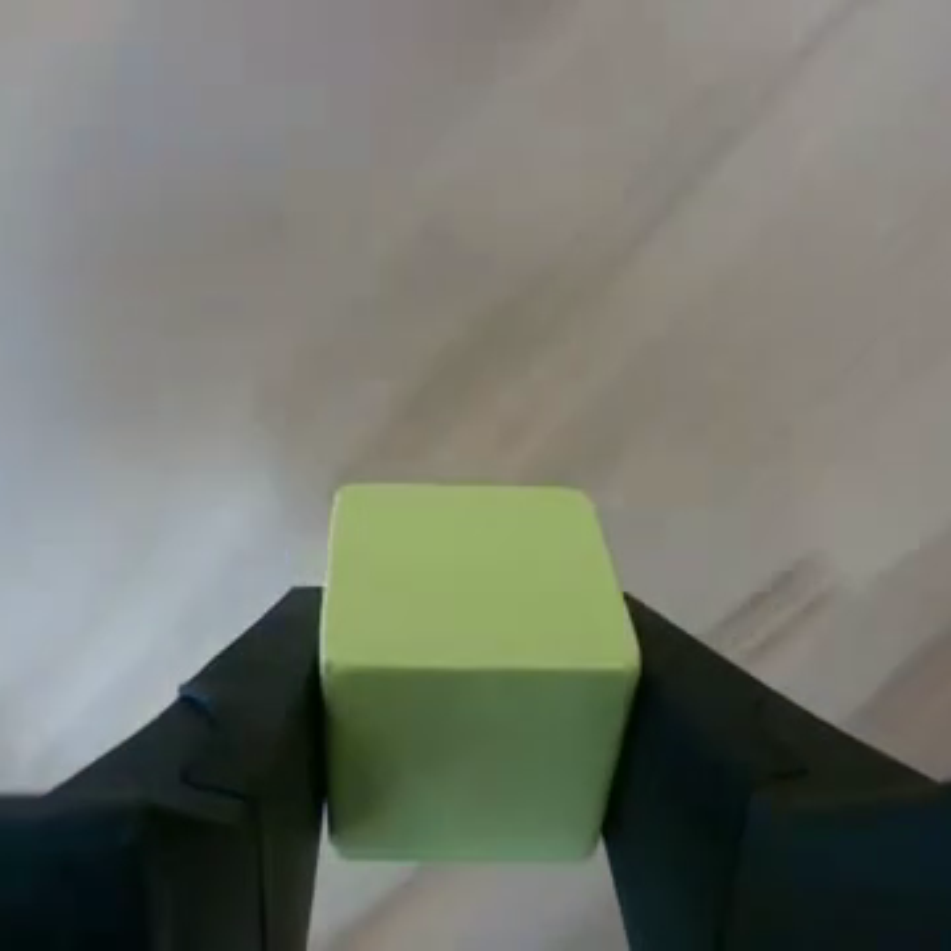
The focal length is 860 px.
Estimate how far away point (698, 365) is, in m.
0.126
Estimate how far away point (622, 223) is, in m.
0.119
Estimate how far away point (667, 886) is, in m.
0.076
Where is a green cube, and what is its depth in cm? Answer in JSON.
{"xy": [476, 664], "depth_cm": 7.9}
